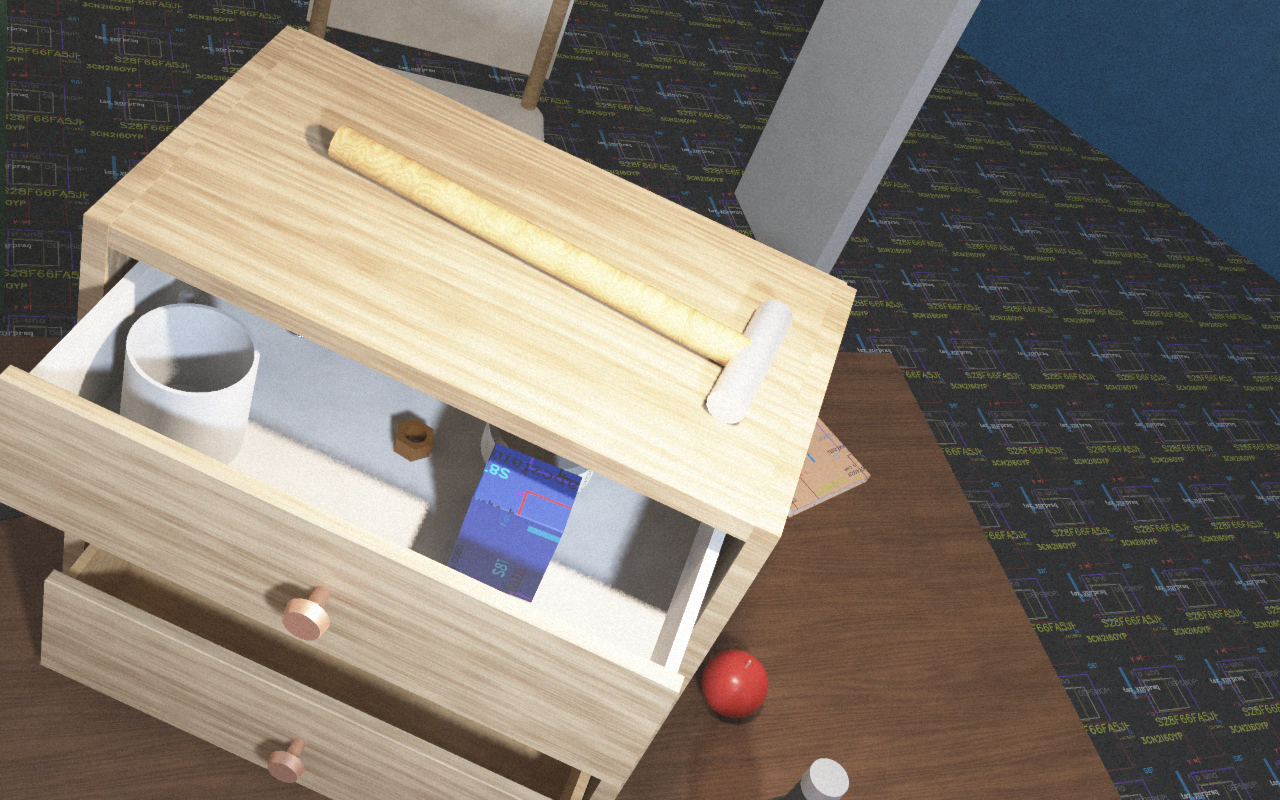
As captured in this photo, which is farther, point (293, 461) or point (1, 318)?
point (1, 318)

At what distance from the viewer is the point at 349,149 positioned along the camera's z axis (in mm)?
981

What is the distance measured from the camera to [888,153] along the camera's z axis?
283.8 centimetres

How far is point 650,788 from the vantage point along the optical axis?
1235 millimetres

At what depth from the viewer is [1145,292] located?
365.4cm

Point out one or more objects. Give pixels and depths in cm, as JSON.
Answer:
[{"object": "mug", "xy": [195, 364], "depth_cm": 97.6}, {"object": "hammer", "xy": [585, 272], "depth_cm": 97.0}]

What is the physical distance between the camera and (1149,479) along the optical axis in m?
3.142

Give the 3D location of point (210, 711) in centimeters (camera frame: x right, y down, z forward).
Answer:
(-32.6, 23.6, 108.6)

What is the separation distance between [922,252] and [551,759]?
2470 millimetres

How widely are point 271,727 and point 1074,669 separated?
1961 mm

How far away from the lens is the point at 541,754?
1.200 meters

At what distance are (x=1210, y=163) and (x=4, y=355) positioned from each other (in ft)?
11.155

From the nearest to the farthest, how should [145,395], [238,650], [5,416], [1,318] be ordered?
[5,416], [145,395], [238,650], [1,318]

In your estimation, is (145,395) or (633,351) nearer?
(145,395)

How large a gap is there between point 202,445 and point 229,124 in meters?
0.229

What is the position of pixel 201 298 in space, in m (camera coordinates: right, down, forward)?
(-0.323, -0.075, 1.054)

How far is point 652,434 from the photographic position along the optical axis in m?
0.916

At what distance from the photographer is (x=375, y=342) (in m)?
0.894
